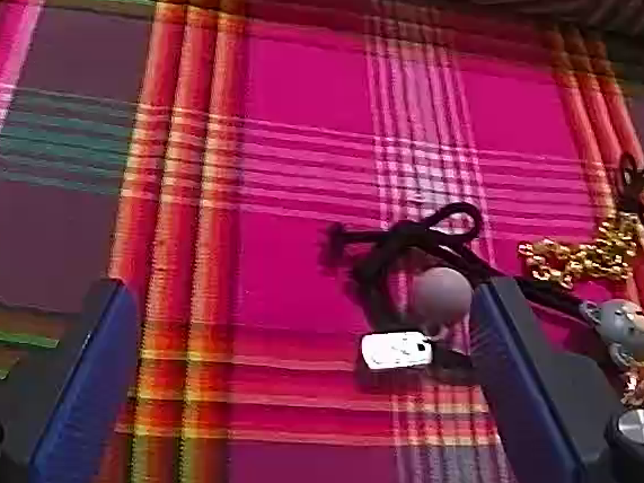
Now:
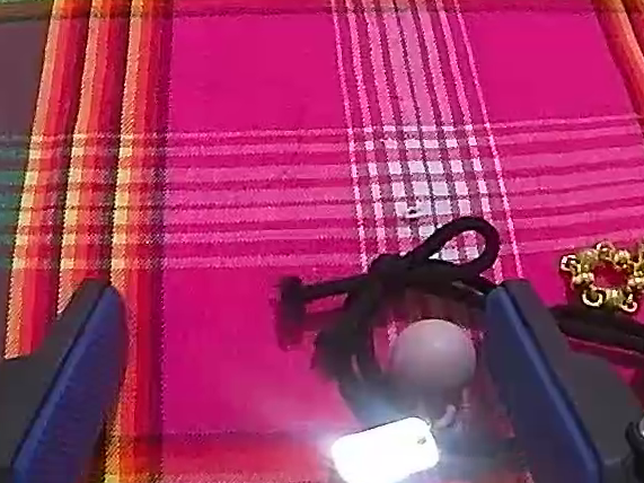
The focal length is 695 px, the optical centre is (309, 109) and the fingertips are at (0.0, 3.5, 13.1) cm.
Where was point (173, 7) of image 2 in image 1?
[249, 30]
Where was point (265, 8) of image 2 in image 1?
[318, 43]
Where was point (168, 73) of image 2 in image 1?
[246, 76]
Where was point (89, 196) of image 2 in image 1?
[185, 153]
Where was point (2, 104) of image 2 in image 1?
[114, 76]
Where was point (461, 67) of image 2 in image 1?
[457, 108]
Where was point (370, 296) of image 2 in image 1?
[391, 247]
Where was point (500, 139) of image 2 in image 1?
[481, 160]
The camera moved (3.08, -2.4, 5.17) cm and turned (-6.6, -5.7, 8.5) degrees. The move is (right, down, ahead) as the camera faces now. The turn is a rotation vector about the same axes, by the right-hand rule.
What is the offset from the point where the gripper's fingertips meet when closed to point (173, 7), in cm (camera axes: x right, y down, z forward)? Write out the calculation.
Same point in image 1: (249, 30)
Lens distortion: small
With the camera's turn undone = (249, 30) rotated by (6.6, 5.7, -8.5) degrees = (300, -47)
Disparity in x = 300 - 173 = 127 px
Pixels from centre = 300 - 309 = -9 px
Depth = (focal length * move right - pixels from centre * move ahead) / disparity = (695 * 3.08 - (-9) * 5.17) / 127 = (2140.6 - (-46.53)) / 127 = 2187.13 / 127 = 17.2 cm
Right of the camera = (x - centre x) * depth / focal length = (173 - 309) * 17.2 / 695 = -3.4 cm
Down from the camera = (y - centre y) * depth / focal length = (7 - 109) * 17.2 / 695 = -2.5 cm
Offset = (right, down, depth) - fingertips = (-3.4, -2.5, 17.2) - (0.0, 3.5, 13.1) = (-3.4, -6.0, 4.1) cm
Between the fingers? no
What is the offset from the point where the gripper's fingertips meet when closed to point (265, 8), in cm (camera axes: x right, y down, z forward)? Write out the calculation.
Same point in image 1: (318, 43)
Lens distortion: small
With the camera's turn undone = (318, 43) rotated by (6.6, 5.7, -8.5) degrees = (372, -45)
Disparity in x = 372 - 265 = 107 px
Pixels from centre = 372 - 309 = 63 px
Depth = (focal length * move right - pixels from centre * move ahead) / disparity = (695 * 3.08 - 63 * 5.17) / 107 = (2140.6 - 325.71) / 107 = 1814.89 / 107 = 17.0 cm
Right of the camera = (x - centre x) * depth / focal length = (265 - 309) * 17.0 / 695 = -1.1 cm
Down from the camera = (y - centre y) * depth / focal length = (8 - 109) * 17.0 / 695 = -2.5 cm
Offset = (right, down, depth) - fingertips = (-1.1, -2.5, 17.0) - (0.0, 3.5, 13.1) = (-1.1, -6.0, 3.9) cm
Between the fingers? no
